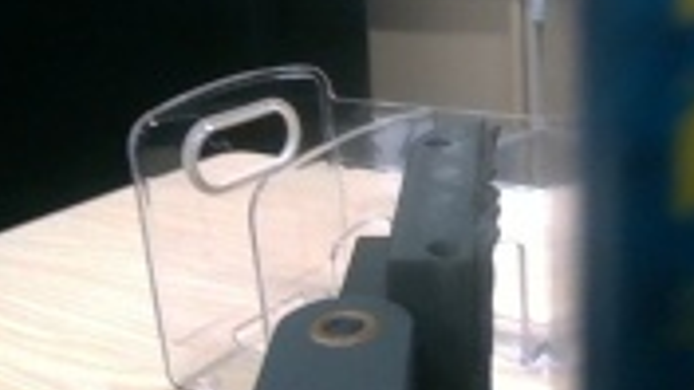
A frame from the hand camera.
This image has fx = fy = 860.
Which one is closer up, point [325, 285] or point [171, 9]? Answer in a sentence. I'd say point [325, 285].
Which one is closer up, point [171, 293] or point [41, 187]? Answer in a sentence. I'd say point [171, 293].
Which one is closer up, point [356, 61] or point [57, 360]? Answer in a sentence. I'd say point [57, 360].
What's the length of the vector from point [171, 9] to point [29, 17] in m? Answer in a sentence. It comes to 0.3 m.
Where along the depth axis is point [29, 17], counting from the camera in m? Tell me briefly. About 1.6 m.
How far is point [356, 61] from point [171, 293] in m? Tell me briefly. Approximately 1.3 m.
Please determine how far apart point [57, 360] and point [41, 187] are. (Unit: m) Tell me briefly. Roughly 1.2 m.
